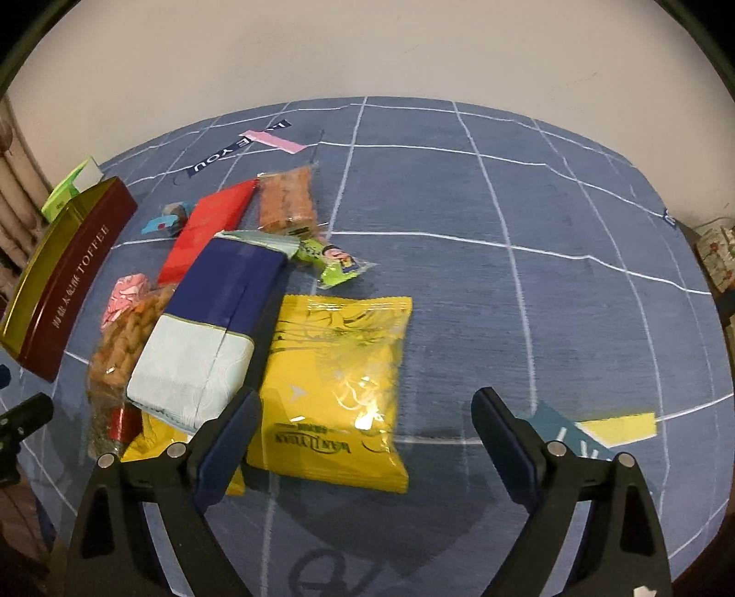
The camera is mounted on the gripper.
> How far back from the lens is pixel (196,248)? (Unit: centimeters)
16.9 cm from the camera.
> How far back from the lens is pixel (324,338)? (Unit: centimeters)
13.5 cm from the camera.
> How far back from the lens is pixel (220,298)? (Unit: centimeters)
12.6 cm from the camera.
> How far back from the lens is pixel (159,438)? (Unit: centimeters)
10.0 cm from the camera.
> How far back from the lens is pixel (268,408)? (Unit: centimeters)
11.2 cm from the camera.
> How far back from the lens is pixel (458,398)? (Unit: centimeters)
12.8 cm from the camera.
